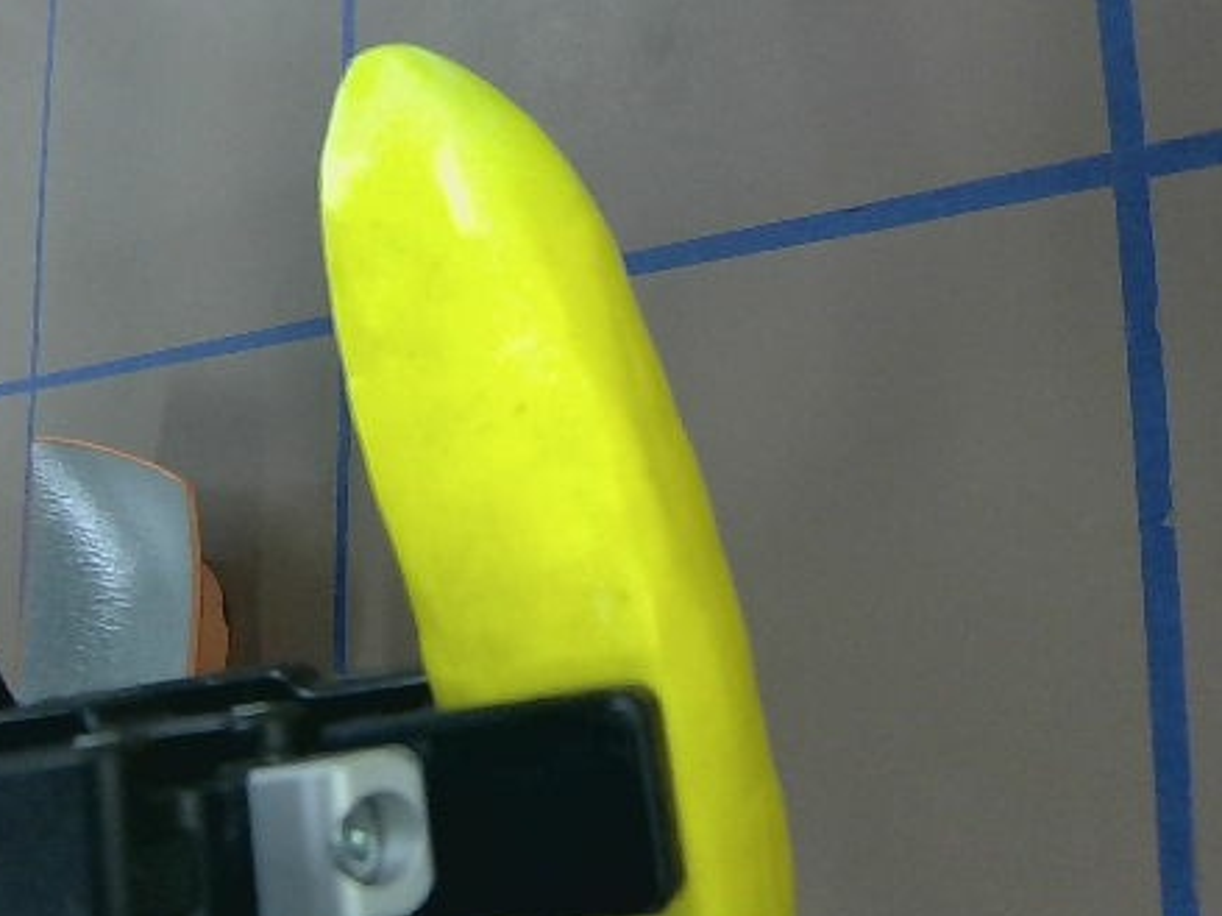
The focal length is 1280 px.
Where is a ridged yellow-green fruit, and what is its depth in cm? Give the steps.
Position in the image: (527, 452)
Endpoints: (400, 561), (704, 493)
Size in pixels = sqrt((704 - 400)**2 + (561 - 493)**2) = 312 px
Actual size ~ 3.7 cm
Distance = focal length * actual size / size in pixels = 1280 * 3.7 / 312 = 15.2 cm
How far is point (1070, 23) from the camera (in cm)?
40.4
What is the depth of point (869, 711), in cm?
43.1
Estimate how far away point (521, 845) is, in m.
0.13
